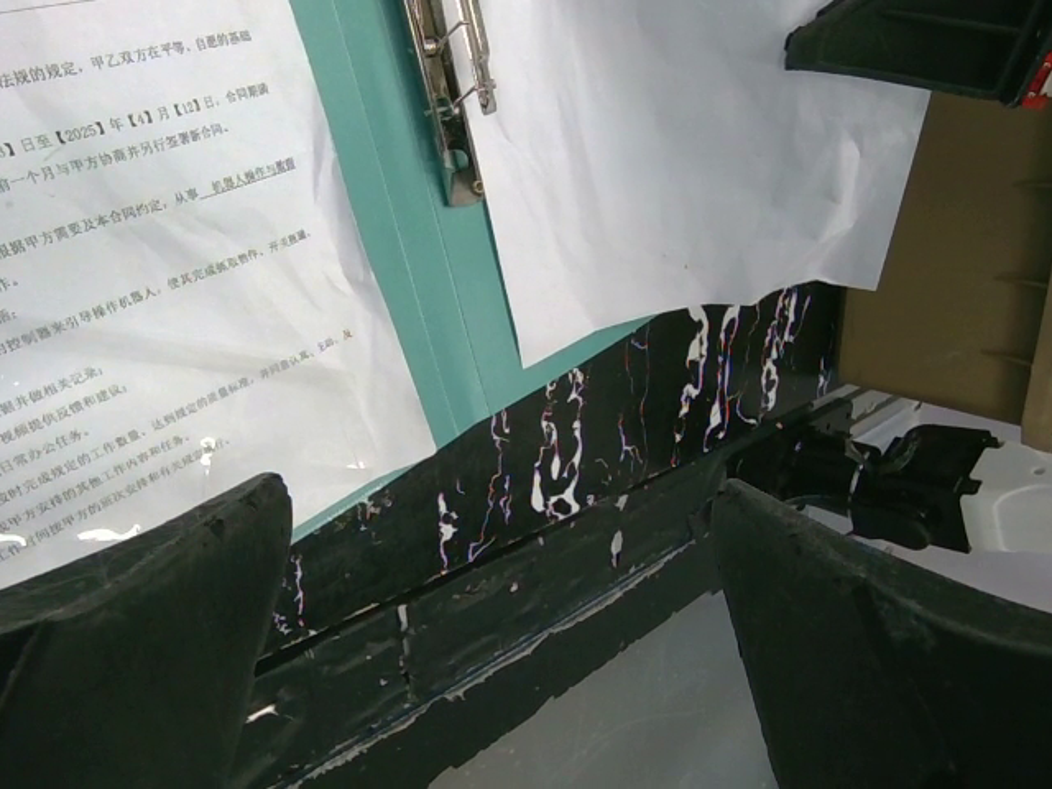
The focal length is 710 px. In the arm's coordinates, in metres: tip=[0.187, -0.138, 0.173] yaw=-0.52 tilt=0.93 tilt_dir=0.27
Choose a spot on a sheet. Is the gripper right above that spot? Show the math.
Sheet: at (114, 346)
Where the gripper would land: (208, 363)
Gap right in the picture: about -0.030 m
Gap up in the picture: about 0.010 m
Picture right, in the arm's axes = (cos(yaw), sin(yaw)) = (cos(-0.52), sin(-0.52)) = (0.868, -0.497)
Picture up, in the arm's axes = (-sin(yaw), cos(yaw)) = (0.497, 0.868)
Move = gap right * picture right + gap up * picture up = -0.030 * (0.868, -0.497) + 0.010 * (0.497, 0.868) = (-0.021, 0.024) m
New position = tip + move = (0.187, -0.138) + (-0.021, 0.024) = (0.166, -0.114) m
Distance to move = sqrt((-0.021)^2 + 0.024^2) = 0.032 m
Lined up (within 0.02 m)? 0.032 >= 0.02, so no
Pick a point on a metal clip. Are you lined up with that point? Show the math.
Metal clip: at (433, 36)
Where the gripper would land: (208, 363)
Gap right in the picture: about 0.097 m
Gap up in the picture: about 0.121 m
Picture right, in the arm's axes = (cos(yaw), sin(yaw)) = (cos(-0.52), sin(-0.52)) = (0.868, -0.497)
Picture up, in the arm's axes = (-sin(yaw), cos(yaw)) = (0.497, 0.868)
Move = gap right * picture right + gap up * picture up = 0.097 * (0.868, -0.497) + 0.121 * (0.497, 0.868) = (0.144, 0.057) m
New position = tip + move = (0.187, -0.138) + (0.144, 0.057) = (0.331, -0.081) m
Distance to move = sqrt(0.144^2 + 0.057^2) = 0.155 m
Lined up (within 0.02 m)? 0.155 >= 0.02, so no
